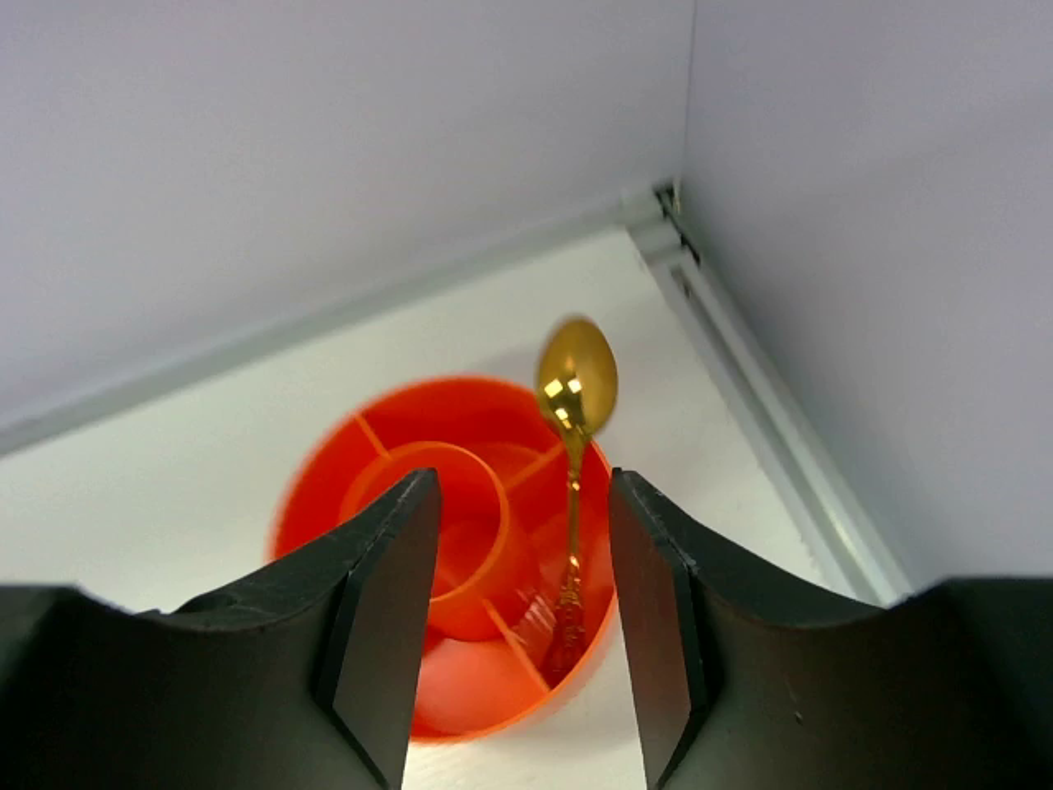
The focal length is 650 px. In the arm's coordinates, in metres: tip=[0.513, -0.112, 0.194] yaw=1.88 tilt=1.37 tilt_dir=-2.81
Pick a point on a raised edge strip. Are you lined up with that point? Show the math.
Raised edge strip: at (774, 412)
Where the gripper would land, going straight down: (569, 602)
Gap right in the picture ≈ 0.117 m
Gap up in the picture ≈ 0.121 m
Picture right, in the arm's axes = (cos(yaw), sin(yaw)) = (cos(1.88), sin(1.88)) = (-0.304, 0.953)
Picture up, in the arm's axes = (-sin(yaw), cos(yaw)) = (-0.953, -0.304)
Move = gap right × picture right + gap up × picture up = 0.117 × (-0.304, 0.953) + 0.121 × (-0.953, -0.304) = (-0.151, 0.075) m
Goal = tip + move = (0.513, -0.112) + (-0.151, 0.075) = (0.362, -0.037) m
Length of the move = √((-0.151)² + 0.075²) = 0.169 m
Lined up (within 0.02 m)? 0.169 ≥ 0.02, so no
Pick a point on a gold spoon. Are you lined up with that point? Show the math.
Gold spoon: at (576, 387)
Where the gripper would land, going straight down: (569, 602)
Gap right in the picture ≈ 0.009 m
Gap up in the picture ≈ 0.071 m
Picture right, in the arm's axes = (cos(yaw), sin(yaw)) = (cos(1.88), sin(1.88)) = (-0.304, 0.953)
Picture up, in the arm's axes = (-sin(yaw), cos(yaw)) = (-0.953, -0.304)
Move = gap right × picture right + gap up × picture up = 0.009 × (-0.304, 0.953) + 0.071 × (-0.953, -0.304) = (-0.070, -0.013) m
Goal = tip + move = (0.513, -0.112) + (-0.070, -0.013) = (0.443, -0.125) m
Length of the move = √((-0.070)² + (-0.013)²) = 0.071 m
Lined up (within 0.02 m)? 0.071 ≥ 0.02, so no
